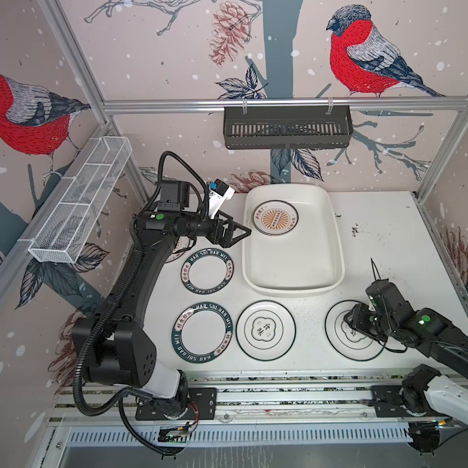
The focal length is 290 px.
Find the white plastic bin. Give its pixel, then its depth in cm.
(291, 237), 108.7 cm
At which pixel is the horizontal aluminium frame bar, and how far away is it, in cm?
(113, 106), 93.5 cm
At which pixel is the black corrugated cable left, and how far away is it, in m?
(126, 278), 0.476 m
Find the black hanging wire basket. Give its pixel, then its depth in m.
(246, 128), 0.956 m
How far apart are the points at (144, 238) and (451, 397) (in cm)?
68.8
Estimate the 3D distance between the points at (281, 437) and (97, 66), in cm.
114.8
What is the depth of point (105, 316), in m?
0.430
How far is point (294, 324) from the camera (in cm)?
86.7
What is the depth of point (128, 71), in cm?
86.7
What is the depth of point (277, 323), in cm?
88.1
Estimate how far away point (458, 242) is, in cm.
103.1
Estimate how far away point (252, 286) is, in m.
0.878
